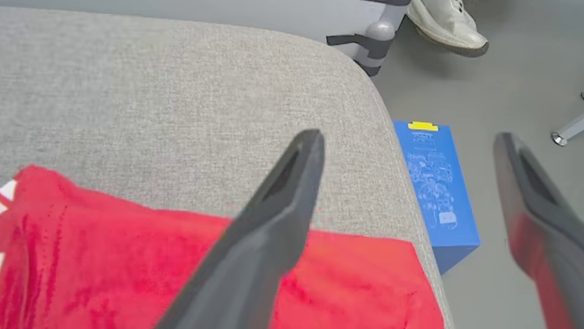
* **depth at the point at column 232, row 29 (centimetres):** 37.8
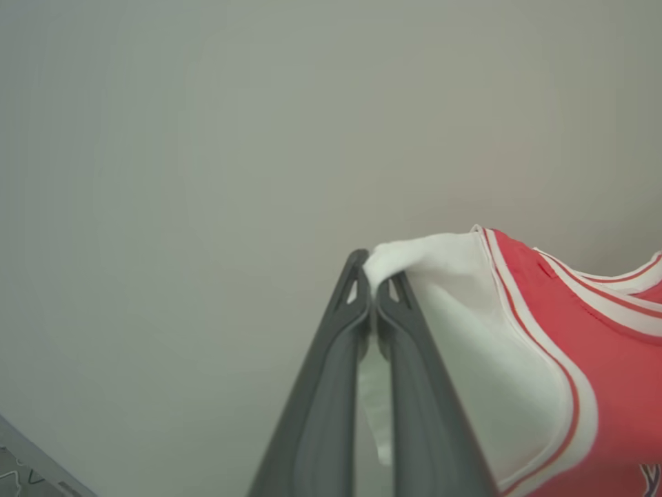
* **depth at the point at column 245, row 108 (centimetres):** 31.0
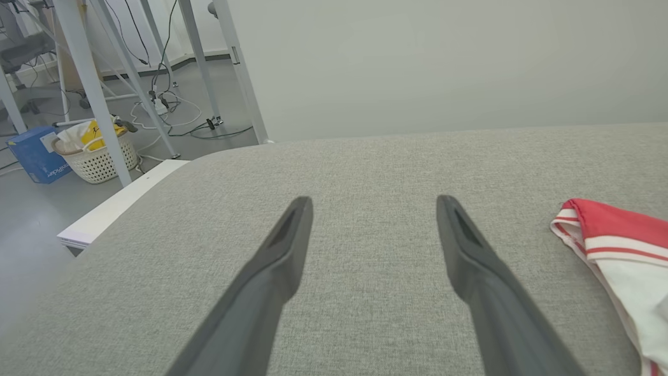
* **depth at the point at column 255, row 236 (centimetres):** 29.4
